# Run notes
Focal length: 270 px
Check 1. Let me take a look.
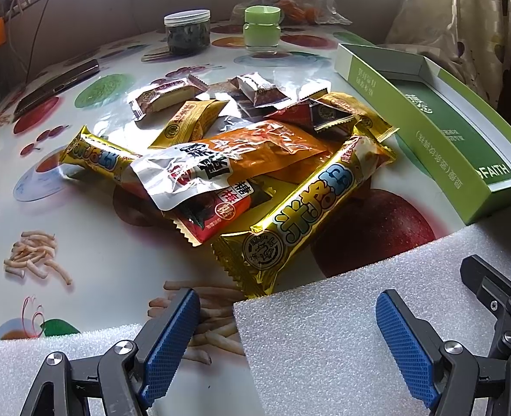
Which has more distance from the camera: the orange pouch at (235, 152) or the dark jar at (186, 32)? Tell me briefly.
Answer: The more distant is the dark jar.
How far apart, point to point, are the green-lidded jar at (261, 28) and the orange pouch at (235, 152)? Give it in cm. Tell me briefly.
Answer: It comes to 26.9 cm.
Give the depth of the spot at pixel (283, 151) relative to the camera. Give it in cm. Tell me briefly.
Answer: It's about 16.7 cm away.
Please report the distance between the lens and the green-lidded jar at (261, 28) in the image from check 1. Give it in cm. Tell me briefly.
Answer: Approximately 31.2 cm.
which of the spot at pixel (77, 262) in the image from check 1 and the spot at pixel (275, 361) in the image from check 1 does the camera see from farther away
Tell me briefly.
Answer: The spot at pixel (77, 262) in the image from check 1 sits farther back.
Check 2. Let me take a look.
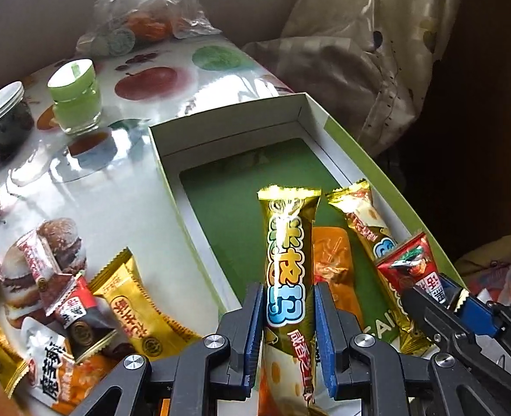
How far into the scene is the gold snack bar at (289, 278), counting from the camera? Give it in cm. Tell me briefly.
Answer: Estimated at 11.0 cm.
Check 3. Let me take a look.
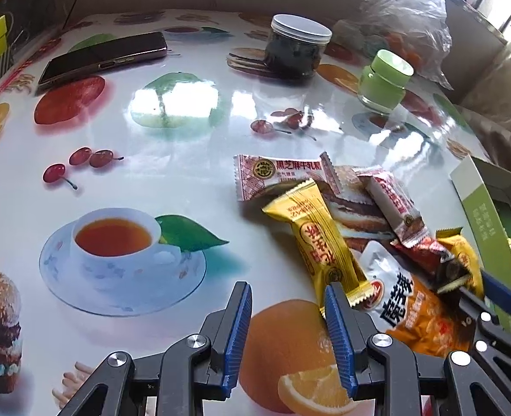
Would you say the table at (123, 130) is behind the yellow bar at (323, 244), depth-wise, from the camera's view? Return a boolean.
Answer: true
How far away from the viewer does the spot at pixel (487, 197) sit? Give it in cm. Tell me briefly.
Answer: Depth: 18.3 cm.
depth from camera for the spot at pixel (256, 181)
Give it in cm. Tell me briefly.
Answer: Approximately 16.8 cm.
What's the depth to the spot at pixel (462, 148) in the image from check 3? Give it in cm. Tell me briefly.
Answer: Around 29.0 cm.
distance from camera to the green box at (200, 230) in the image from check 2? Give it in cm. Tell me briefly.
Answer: 18.2 cm.
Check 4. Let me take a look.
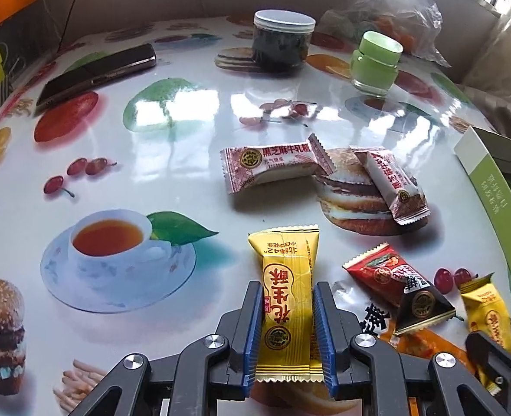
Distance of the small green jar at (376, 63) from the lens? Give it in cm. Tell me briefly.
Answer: Depth: 23.9 cm.
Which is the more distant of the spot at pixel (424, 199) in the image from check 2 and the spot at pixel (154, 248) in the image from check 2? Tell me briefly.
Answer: It would be the spot at pixel (424, 199) in the image from check 2.
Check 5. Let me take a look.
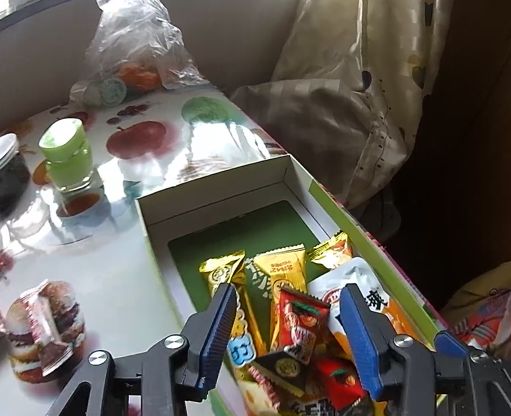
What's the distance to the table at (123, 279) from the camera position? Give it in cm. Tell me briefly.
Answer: Close to 19.1 cm.
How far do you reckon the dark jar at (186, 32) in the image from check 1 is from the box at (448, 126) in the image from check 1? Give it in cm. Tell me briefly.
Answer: That's roughly 36.5 cm.
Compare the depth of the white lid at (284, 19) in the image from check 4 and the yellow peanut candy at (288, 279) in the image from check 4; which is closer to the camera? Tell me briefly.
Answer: The closer one is the yellow peanut candy.
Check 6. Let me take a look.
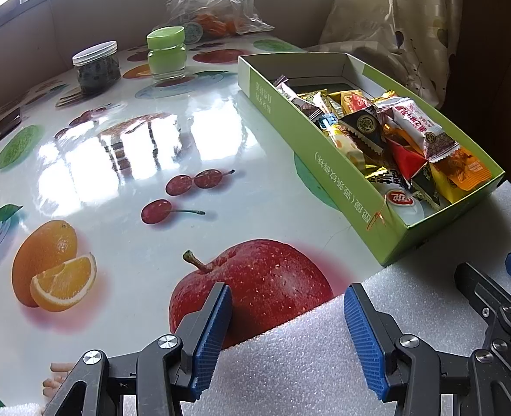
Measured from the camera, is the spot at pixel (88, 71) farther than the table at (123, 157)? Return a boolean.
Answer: true
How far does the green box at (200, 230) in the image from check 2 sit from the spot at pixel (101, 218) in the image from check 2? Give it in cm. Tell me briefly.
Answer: Just about 8.1 cm.
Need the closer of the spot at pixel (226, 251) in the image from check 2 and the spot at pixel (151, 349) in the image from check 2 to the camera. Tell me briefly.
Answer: The spot at pixel (151, 349) in the image from check 2 is closer to the camera.
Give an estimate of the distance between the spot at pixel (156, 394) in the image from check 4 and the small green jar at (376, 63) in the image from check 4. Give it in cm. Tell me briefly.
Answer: Looks like 32.0 cm.
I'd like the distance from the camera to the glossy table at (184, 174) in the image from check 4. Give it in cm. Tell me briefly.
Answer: It's 17.8 cm away.
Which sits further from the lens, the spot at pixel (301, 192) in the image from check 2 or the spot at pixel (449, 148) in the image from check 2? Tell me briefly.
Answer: The spot at pixel (449, 148) in the image from check 2, it's more distant.
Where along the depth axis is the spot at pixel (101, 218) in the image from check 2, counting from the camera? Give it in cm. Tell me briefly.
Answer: The spot at pixel (101, 218) in the image from check 2 sits about 18.2 cm away.
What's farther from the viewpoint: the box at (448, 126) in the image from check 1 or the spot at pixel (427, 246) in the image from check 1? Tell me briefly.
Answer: That's the box at (448, 126) in the image from check 1.
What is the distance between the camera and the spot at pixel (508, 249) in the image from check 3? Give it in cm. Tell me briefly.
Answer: It's about 15.3 cm away.
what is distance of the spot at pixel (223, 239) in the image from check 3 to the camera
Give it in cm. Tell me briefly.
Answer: The camera is 15.8 cm from the spot at pixel (223, 239) in the image from check 3.
